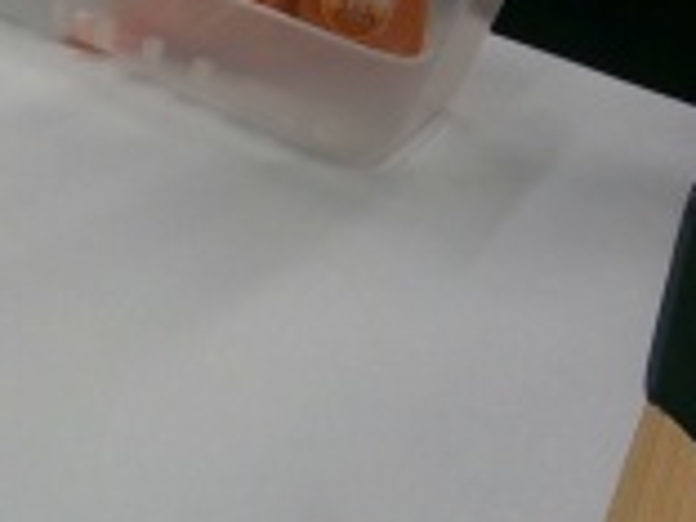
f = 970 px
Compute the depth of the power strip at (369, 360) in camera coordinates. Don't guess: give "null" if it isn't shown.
null
Compute the depth of the tray at (234, 37) in camera coordinates. Don't guess: give "null" if it isn't shown.
The camera is separated from the tray at (234, 37) by 38.3 centimetres.
